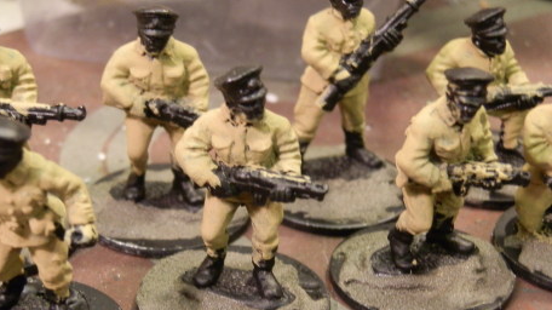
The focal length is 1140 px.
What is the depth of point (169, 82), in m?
0.16
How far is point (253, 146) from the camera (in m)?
0.14
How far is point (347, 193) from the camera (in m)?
0.18
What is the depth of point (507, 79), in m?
0.17
